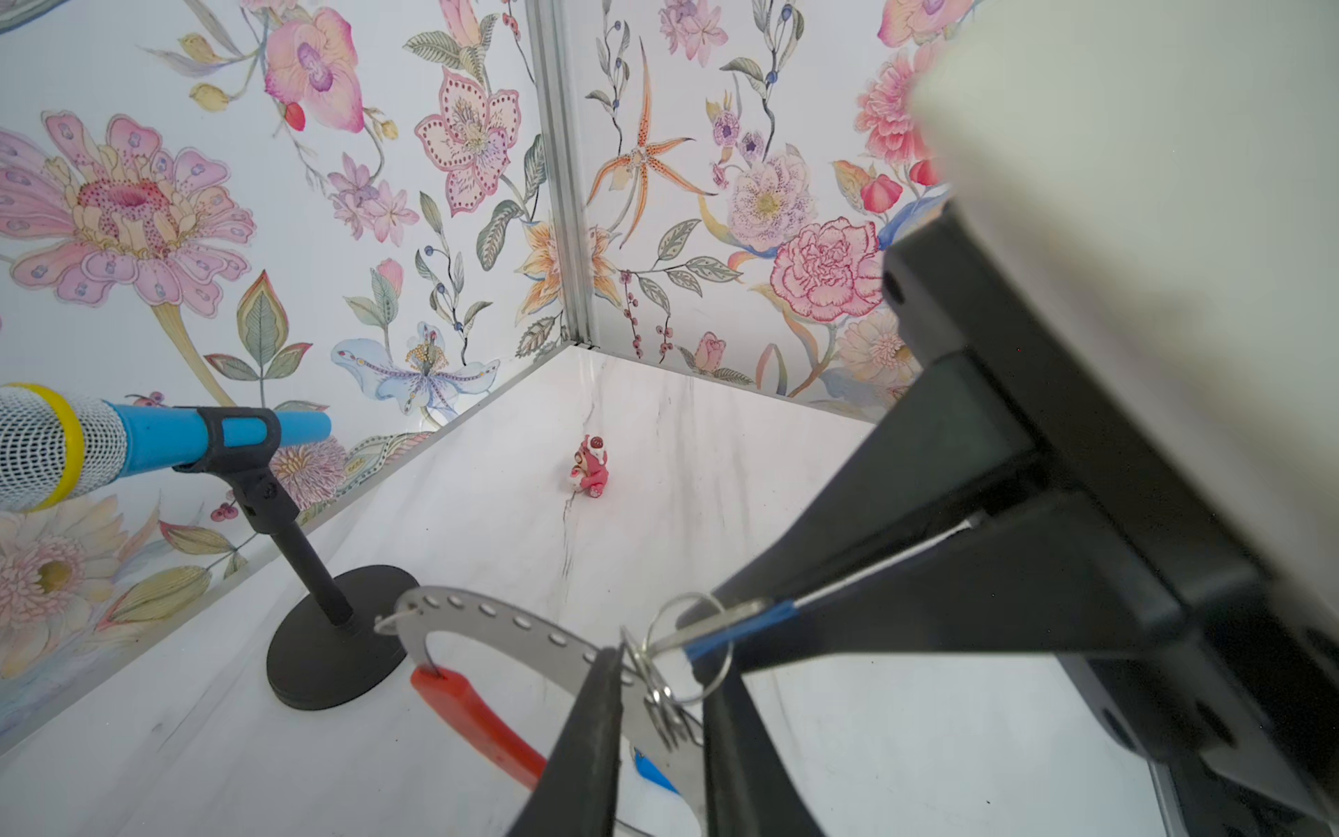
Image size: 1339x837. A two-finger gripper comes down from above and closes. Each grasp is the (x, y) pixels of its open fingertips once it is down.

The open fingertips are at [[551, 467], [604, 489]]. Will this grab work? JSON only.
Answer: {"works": false, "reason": "misses"}

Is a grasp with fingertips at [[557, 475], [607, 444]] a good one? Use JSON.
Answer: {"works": true}

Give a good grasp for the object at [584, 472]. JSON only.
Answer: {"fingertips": [[566, 469], [616, 460]]}

